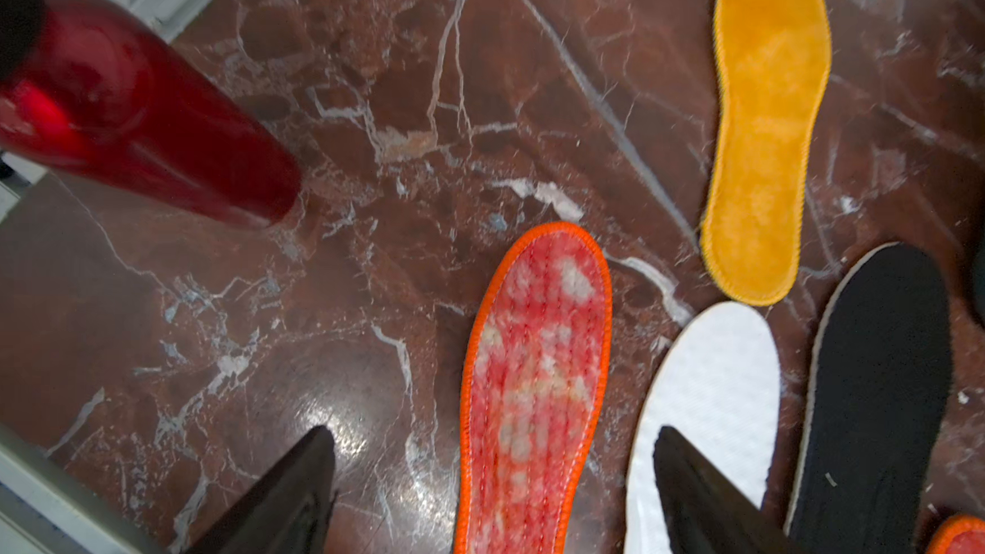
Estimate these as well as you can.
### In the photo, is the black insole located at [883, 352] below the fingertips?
No.

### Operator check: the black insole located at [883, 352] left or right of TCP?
For the black insole located at [883, 352], it's right.

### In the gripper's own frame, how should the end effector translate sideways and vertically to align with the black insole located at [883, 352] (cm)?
Move 22.0 centimeters right and 6.5 centimeters down.

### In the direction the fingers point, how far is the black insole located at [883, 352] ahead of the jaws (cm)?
Still 10.1 centimeters.

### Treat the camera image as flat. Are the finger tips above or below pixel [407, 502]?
The finger tips appear above pixel [407, 502] in the camera image.

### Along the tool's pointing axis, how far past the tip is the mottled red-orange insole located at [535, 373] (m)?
It's 0.079 meters.

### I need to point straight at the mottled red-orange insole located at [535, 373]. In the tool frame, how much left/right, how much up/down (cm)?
Move 1.9 centimeters right and 5.8 centimeters down.

